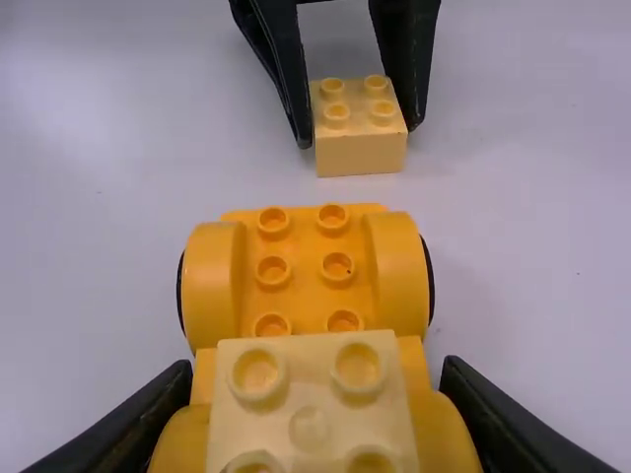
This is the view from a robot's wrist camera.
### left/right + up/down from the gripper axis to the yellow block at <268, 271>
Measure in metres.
left by 0.013, up by 0.023

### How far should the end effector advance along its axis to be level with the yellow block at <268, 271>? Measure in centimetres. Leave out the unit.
1.4

